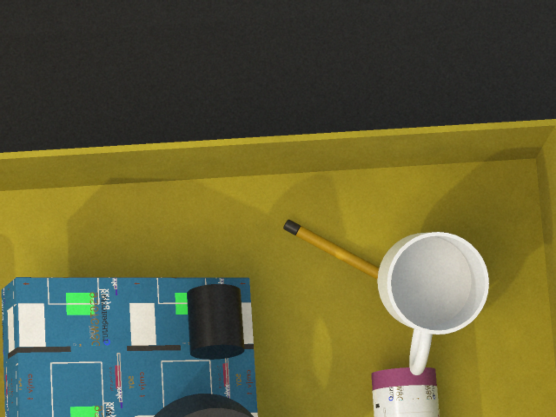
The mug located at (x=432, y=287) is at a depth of 1.5 meters.
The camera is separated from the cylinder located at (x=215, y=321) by 1.4 meters.
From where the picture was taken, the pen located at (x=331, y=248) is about 1.6 meters away.
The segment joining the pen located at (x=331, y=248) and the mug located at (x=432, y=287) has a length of 0.1 meters.
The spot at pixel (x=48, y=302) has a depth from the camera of 1.5 meters.
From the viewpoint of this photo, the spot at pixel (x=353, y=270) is 1.6 meters away.
